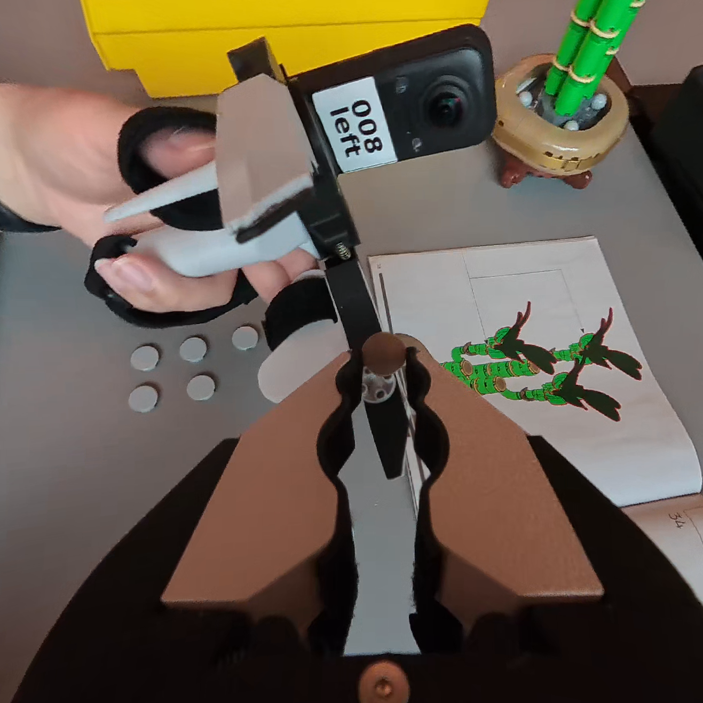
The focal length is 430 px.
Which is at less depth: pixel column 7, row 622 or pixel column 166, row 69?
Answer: pixel column 7, row 622
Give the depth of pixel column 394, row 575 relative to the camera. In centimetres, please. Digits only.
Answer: 22.0
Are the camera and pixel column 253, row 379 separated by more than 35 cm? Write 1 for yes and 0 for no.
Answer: 0
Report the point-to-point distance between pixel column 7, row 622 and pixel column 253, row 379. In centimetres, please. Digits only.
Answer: 16.8
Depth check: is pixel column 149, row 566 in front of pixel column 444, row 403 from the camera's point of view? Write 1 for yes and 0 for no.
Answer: 1
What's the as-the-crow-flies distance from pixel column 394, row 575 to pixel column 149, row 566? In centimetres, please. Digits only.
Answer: 18.4
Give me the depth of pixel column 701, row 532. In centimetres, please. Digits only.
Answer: 21.4
